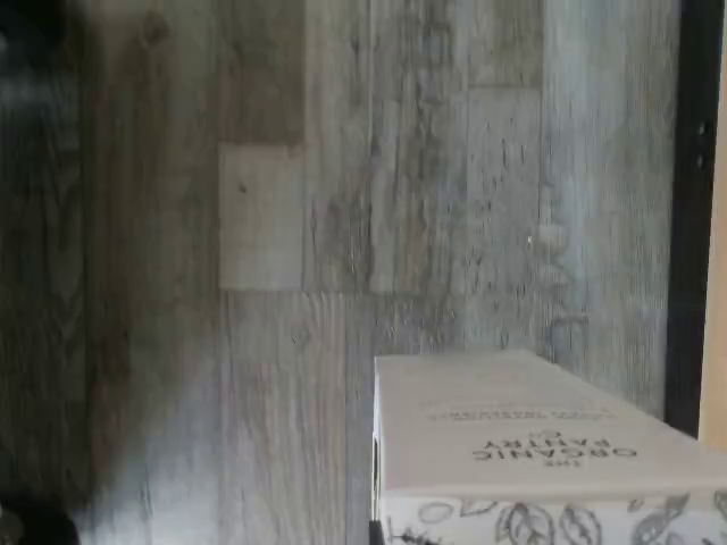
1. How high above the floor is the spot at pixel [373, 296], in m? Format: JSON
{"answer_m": 0.000}
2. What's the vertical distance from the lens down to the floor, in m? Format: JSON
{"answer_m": 0.512}
